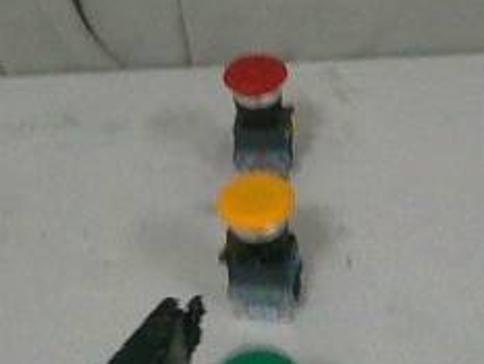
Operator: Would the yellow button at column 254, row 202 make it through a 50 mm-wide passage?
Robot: yes
